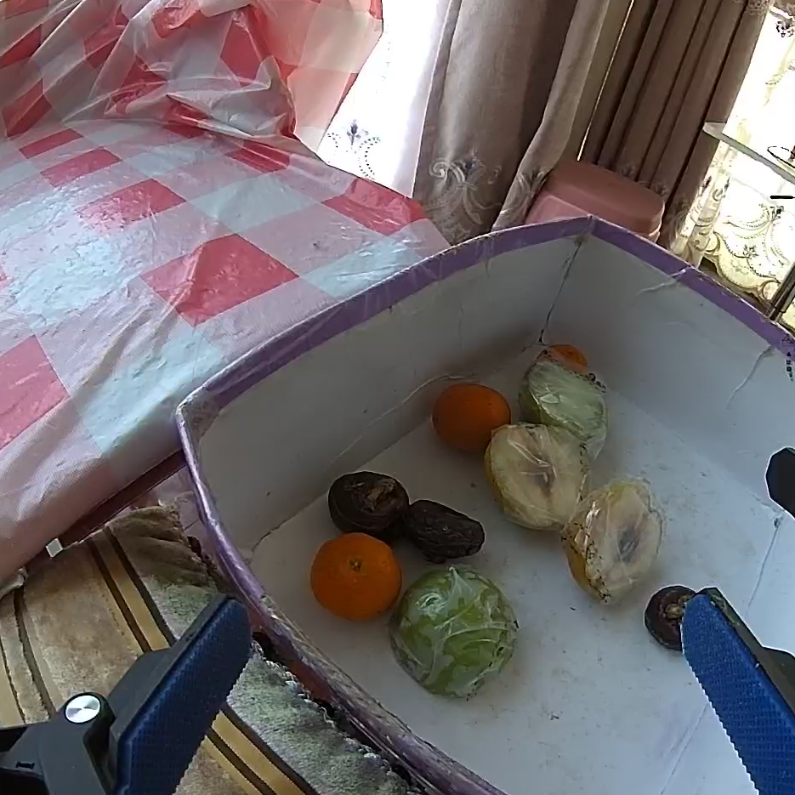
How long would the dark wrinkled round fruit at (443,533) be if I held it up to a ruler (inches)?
I'd put the dark wrinkled round fruit at (443,533) at 1.6 in.

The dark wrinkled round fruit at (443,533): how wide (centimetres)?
It's about 2.7 cm across.

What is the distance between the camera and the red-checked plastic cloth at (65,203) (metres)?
Looks like 0.227 m.

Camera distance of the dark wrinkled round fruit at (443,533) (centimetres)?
Maybe 24.3 cm.

